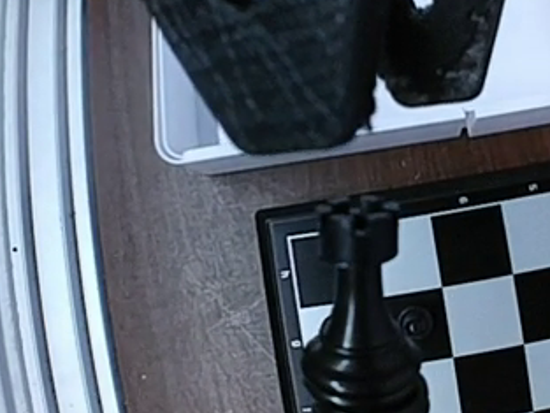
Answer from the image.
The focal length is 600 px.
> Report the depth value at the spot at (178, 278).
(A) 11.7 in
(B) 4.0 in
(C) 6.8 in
A
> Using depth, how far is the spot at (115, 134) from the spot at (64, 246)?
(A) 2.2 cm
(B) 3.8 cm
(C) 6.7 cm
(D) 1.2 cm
C
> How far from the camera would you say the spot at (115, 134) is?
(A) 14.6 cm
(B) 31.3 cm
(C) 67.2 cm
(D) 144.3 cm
B
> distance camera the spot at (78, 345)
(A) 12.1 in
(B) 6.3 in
A
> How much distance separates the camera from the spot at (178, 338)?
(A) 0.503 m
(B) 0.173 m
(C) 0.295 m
C
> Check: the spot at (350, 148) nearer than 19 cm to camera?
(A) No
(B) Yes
A
